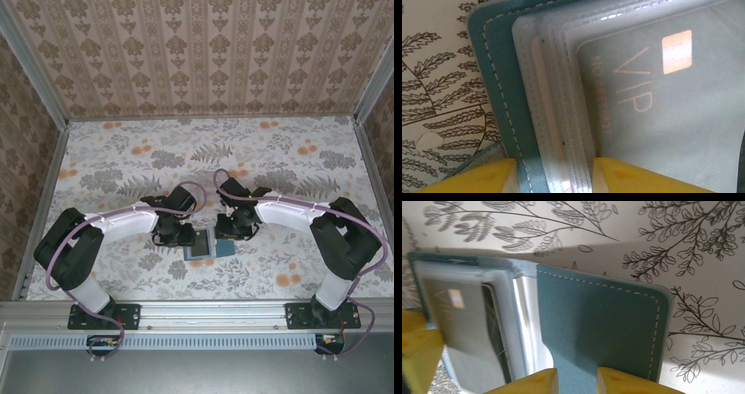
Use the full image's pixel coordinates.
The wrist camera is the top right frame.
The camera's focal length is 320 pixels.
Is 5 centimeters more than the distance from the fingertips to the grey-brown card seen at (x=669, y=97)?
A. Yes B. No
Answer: A.
